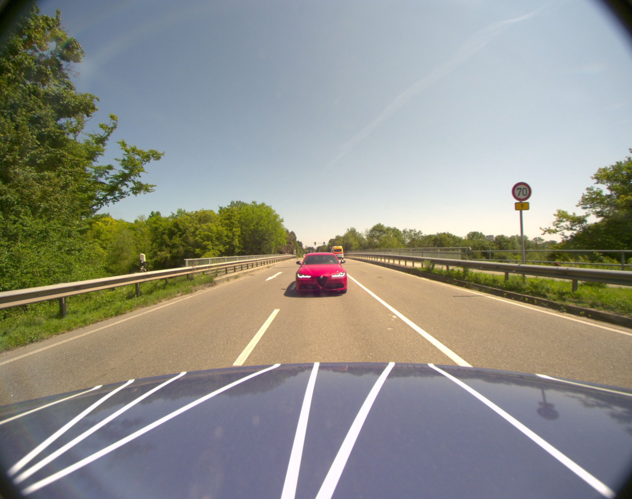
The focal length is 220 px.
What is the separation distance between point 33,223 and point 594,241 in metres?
31.8

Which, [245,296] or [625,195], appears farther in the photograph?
[625,195]

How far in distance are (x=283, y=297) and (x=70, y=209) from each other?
8.53 metres

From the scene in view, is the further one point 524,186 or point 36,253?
point 36,253

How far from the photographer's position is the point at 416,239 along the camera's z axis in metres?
68.5

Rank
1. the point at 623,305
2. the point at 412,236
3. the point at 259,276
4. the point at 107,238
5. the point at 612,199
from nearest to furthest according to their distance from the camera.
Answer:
the point at 623,305 → the point at 259,276 → the point at 612,199 → the point at 107,238 → the point at 412,236

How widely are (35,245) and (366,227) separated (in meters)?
62.3

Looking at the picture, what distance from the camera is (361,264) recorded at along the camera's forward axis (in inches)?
921

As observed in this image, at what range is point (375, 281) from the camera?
11196mm

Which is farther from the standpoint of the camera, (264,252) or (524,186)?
(264,252)

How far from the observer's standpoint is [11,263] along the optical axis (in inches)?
224

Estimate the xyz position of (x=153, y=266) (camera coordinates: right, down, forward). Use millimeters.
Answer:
(-32390, 2901, 43995)

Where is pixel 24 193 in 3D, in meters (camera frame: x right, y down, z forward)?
(-8.89, -1.78, 6.74)

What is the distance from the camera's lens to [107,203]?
545 inches

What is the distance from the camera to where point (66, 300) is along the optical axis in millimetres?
4786

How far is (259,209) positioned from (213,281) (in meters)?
45.7

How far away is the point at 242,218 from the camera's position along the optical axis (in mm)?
50153

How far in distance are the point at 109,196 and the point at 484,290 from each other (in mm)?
20031

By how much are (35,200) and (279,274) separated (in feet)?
37.6

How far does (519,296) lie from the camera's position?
6.40m

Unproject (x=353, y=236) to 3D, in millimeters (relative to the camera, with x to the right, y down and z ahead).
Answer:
(11822, -4908, 71565)

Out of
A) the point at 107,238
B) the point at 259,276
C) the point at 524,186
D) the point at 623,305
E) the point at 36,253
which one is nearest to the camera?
the point at 623,305

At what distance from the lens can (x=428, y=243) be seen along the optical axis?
67.7 meters
